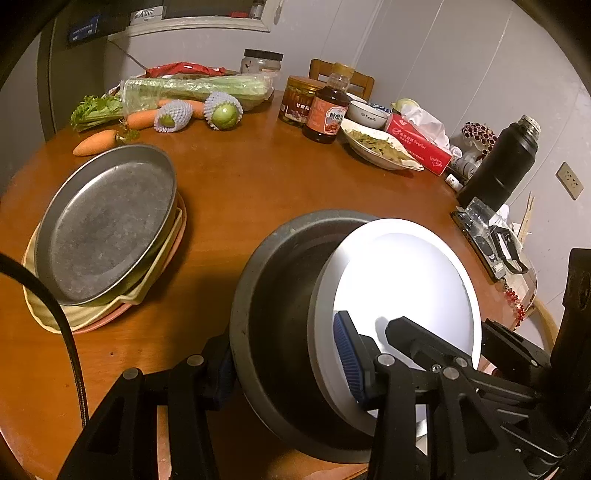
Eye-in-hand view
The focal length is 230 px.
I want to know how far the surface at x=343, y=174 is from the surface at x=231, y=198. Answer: ~175 millimetres.
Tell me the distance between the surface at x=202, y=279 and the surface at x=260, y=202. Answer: ~105 millimetres.
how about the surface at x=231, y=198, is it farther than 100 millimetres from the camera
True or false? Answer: True.
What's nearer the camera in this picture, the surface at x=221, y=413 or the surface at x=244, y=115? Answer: The surface at x=221, y=413.
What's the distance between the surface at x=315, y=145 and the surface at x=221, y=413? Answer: ~384 millimetres.
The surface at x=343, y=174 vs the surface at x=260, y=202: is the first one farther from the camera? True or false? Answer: True.
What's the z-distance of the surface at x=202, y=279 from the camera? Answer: ~162 millimetres.
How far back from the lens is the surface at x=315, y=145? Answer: ~351 millimetres.
